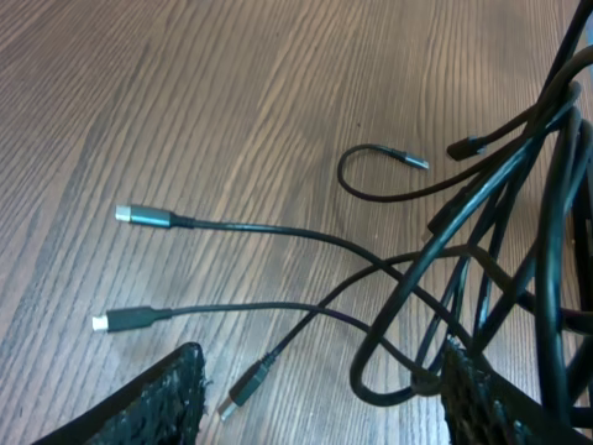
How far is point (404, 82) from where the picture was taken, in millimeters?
That's 458 mm.
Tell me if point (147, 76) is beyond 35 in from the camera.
nope
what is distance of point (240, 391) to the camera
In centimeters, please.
Depth: 28.7 cm.
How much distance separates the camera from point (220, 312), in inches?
Somewhere near 12.1 in.
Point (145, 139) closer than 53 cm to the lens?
yep
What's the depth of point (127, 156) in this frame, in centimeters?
It's roughly 34.5 cm from the lens.
